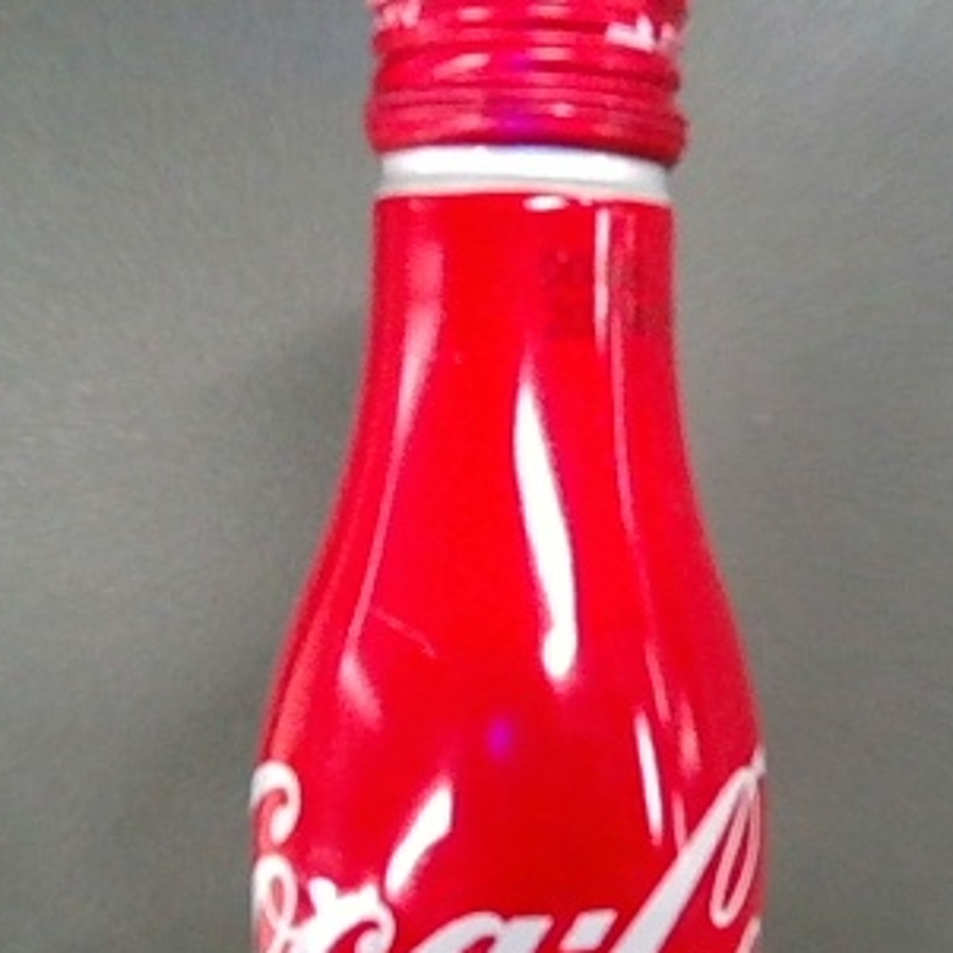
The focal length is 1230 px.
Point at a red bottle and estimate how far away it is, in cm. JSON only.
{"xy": [511, 774], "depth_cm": 10.2}
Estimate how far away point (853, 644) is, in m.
0.218
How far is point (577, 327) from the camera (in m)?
0.103
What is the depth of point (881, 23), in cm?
19.7
